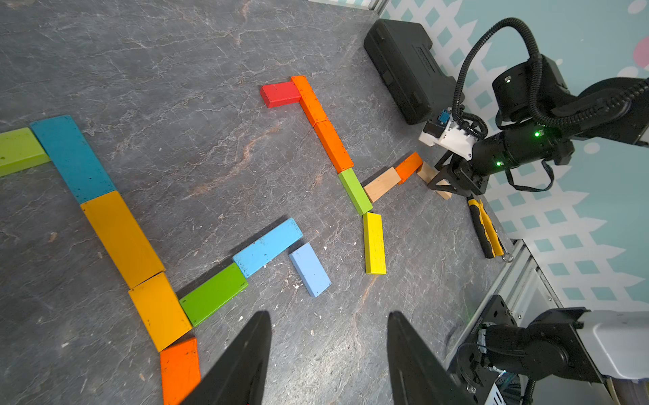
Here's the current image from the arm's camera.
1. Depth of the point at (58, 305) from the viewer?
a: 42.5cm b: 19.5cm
b
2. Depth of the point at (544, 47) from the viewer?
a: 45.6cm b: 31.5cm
a
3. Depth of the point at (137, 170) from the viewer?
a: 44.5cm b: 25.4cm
b
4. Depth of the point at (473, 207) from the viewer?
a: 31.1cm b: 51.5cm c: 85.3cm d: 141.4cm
b
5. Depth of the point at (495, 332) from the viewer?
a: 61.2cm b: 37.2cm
b
